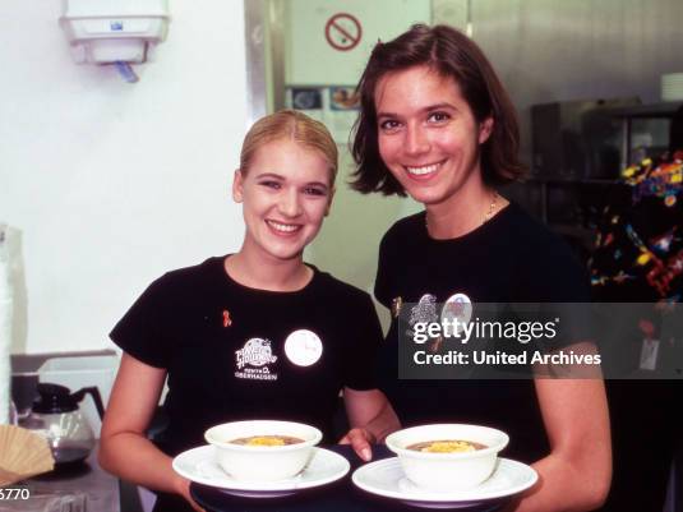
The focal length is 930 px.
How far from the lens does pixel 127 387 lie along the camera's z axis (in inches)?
55.2

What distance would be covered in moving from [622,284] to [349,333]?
1.81 meters

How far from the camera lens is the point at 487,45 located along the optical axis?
5.23 meters

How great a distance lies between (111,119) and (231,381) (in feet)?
2.96

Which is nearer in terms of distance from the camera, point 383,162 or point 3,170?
point 383,162

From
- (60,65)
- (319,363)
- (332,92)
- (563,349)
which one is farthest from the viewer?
(332,92)

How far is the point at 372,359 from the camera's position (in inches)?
59.0

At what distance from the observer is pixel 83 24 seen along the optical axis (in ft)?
6.31

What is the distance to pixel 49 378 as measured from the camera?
6.29ft

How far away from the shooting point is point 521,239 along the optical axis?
1.27 metres

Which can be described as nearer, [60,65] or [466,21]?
[60,65]

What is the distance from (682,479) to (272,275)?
196 centimetres

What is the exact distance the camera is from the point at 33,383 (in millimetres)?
1891

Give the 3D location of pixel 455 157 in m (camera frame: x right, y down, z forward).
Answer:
(0.16, -0.14, 1.31)

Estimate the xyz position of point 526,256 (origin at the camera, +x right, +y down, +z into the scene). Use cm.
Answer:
(25, 0, 125)

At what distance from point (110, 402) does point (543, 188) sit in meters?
3.93

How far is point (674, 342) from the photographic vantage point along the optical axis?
9.70 feet

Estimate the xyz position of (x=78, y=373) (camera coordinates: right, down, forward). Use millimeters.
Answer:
(-551, 246, 1941)

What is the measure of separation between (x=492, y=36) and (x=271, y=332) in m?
4.15

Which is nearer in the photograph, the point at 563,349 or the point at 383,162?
the point at 563,349

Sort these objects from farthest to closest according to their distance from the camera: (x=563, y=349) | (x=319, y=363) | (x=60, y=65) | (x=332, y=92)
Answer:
(x=332, y=92) → (x=60, y=65) → (x=319, y=363) → (x=563, y=349)

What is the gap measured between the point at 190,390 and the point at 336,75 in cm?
212

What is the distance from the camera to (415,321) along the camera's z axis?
1375 millimetres
